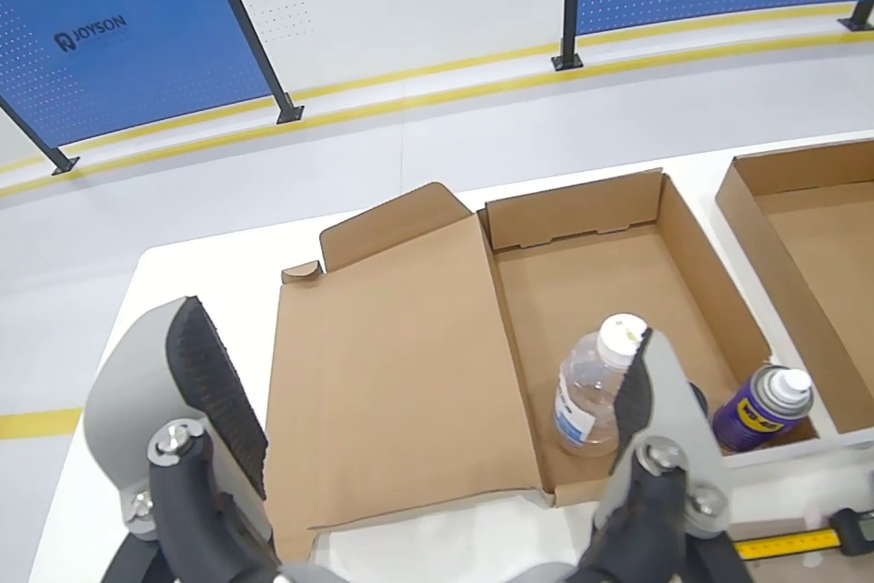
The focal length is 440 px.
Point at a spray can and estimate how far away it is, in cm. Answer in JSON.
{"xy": [758, 405], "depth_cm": 31.7}
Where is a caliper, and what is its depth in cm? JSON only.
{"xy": [836, 535], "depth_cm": 32.9}
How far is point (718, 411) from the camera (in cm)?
38.4
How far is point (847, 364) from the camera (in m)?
0.35
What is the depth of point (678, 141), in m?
1.77
